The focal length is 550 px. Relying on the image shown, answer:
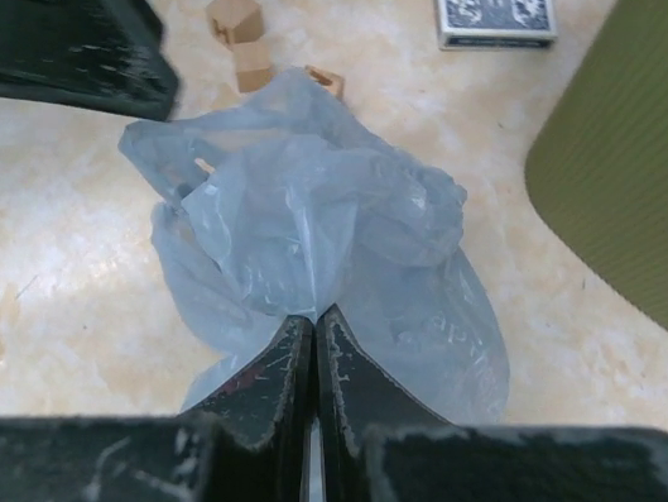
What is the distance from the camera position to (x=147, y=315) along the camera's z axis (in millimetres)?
350

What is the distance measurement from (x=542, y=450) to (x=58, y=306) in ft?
1.213

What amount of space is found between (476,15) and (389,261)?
0.323m

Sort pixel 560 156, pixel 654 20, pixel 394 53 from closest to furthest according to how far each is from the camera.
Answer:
1. pixel 654 20
2. pixel 560 156
3. pixel 394 53

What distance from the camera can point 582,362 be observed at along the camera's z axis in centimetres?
35.1

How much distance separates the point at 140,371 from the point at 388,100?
257 mm

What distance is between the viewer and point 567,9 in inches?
17.52

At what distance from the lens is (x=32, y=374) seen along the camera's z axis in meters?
0.335

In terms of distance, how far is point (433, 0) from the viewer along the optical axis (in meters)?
0.438

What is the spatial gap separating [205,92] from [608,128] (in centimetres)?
27.5

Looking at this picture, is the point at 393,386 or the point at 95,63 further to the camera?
the point at 95,63

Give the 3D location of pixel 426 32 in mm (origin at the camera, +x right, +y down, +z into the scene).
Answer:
(74, -175, 432)

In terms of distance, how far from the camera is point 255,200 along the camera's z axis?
136mm

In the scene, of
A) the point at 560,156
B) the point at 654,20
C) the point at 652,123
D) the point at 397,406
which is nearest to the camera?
the point at 397,406

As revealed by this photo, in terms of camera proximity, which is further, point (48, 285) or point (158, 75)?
point (48, 285)

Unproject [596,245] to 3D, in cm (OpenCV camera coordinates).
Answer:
(16.8, -0.3, 34.8)

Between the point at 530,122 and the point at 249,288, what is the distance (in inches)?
13.56

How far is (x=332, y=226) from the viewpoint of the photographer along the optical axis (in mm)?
135

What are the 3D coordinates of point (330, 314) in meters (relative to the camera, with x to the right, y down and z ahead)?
(-0.001, 0.015, 0.132)

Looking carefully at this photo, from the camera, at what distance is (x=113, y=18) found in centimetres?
12.2

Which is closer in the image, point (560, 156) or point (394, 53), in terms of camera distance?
point (560, 156)

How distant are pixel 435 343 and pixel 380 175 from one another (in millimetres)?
67

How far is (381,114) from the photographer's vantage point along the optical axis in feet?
1.328
